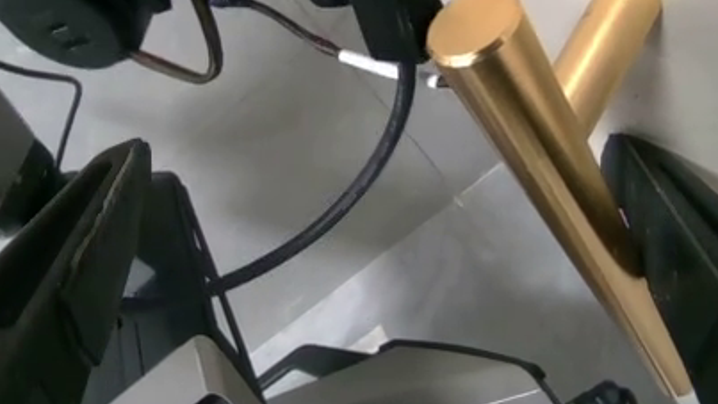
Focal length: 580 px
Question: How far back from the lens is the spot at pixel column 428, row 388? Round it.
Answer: about 57 cm

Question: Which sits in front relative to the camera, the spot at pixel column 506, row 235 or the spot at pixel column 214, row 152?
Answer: the spot at pixel column 214, row 152

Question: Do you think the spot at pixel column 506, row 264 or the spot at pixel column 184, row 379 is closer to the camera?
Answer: the spot at pixel column 184, row 379

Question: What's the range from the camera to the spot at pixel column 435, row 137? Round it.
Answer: about 82 cm

